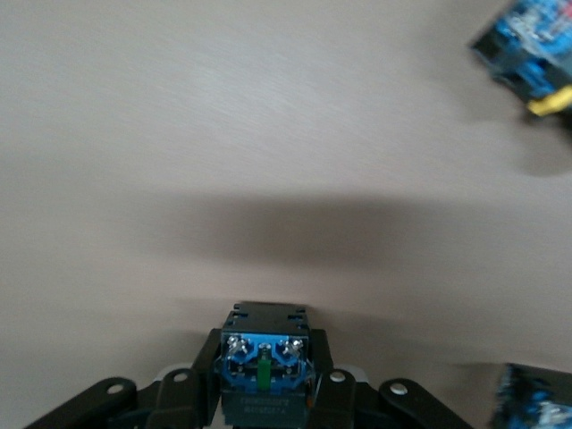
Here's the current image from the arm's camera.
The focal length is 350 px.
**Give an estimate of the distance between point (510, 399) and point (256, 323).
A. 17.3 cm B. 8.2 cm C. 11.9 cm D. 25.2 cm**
C

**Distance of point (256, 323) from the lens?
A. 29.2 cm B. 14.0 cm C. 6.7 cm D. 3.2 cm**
B

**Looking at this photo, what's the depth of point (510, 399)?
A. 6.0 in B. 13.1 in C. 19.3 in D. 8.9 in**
A

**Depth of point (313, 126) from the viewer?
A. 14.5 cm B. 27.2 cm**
A

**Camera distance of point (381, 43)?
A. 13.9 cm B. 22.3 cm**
A

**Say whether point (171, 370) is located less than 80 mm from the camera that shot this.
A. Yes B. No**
B

